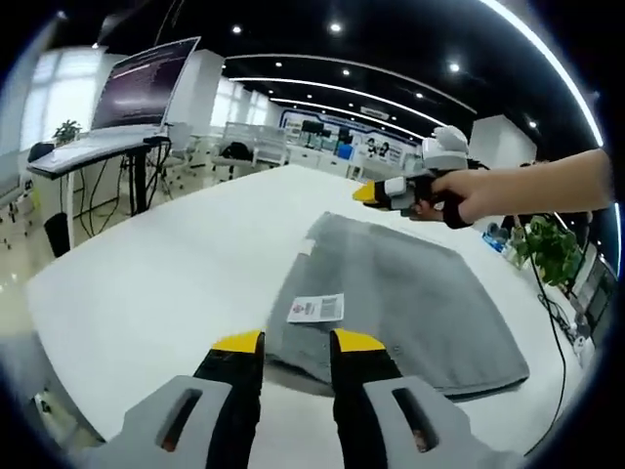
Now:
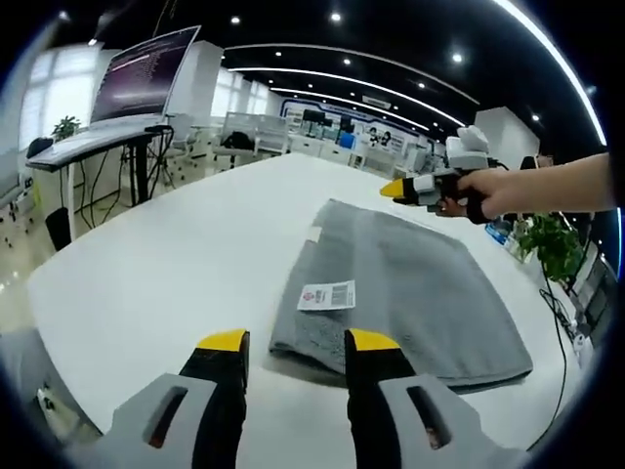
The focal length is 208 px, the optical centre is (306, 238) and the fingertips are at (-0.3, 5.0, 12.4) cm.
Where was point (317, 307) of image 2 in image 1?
[306, 319]
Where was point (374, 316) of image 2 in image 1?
[363, 327]
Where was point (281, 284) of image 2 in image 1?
[272, 297]
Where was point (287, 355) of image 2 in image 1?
[276, 365]
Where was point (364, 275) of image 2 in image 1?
[355, 287]
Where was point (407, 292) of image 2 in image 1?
[399, 304]
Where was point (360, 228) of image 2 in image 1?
[354, 240]
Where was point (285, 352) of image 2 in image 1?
[274, 362]
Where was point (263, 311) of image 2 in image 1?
[253, 322]
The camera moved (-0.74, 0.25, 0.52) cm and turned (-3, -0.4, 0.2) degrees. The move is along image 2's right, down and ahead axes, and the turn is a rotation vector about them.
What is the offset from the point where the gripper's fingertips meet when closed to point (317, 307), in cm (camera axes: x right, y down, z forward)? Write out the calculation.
Same point in image 1: (306, 319)
Lens distortion: small
Corrected for the turn = (306, 319) rotated by (3, 0.4, -0.2) degrees = (308, 307)
Disparity in x = 308 - 317 = -9 px, too small to triangulate
Estimated depth ≈ 17.8 cm
Right of the camera ≈ 0.9 cm
Down from the camera ≈ 6.2 cm
Offset = (right, down, depth) - fingertips = (0.9, 6.2, 17.8) - (-0.3, 5.0, 12.4) = (1.2, 1.2, 5.4) cm
Would the fingertips close on that exact spot? no
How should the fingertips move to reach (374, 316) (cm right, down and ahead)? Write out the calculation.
Same point in image 1: (363, 327)
Lens distortion: small
Corrected for the turn = (363, 327) rotated by (3, 0.4, -0.2) degrees = (364, 314)
Disparity in x = 364 - 374 = -10 px
Pixels from centre = 364 - 306 = 58 px
Depth = (focal length · move right - pixels from centre · move ahead) / disparity = (208 · (-0.74) - 58 · 0.52) / (-10) = (-153.92 - 30.16) / (-10) = -184.08 / (-10) = 18.4 cm
Right of the camera ≈ 6.6 cm
Down from the camera ≈ 7.6 cm
Offset = (right, down, depth) - fingertips = (6.6, 7.6, 18.4) - (-0.3, 5.0, 12.4) = (6.9, 2.6, 6.0) cm
Would the fingertips close on that exact spot? no
